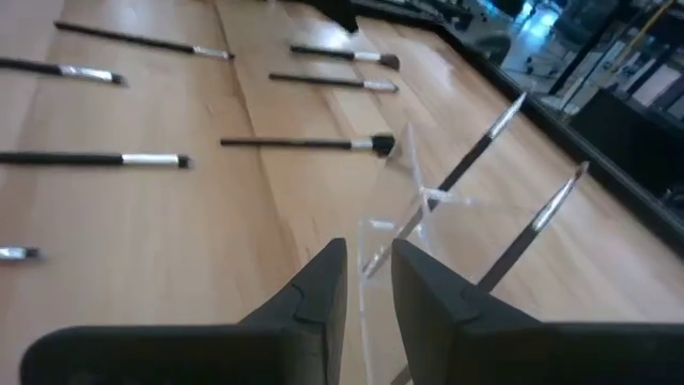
From the wrist camera's view, which side of the silver ferrule @ column 72, row 71 faces toward the gripper: left or right?
a) right b) left
=> a
To get the silver ferrule @ column 72, row 71 closer to the gripper, should someone slide it right or left in the camera image?
a) left b) right
=> b
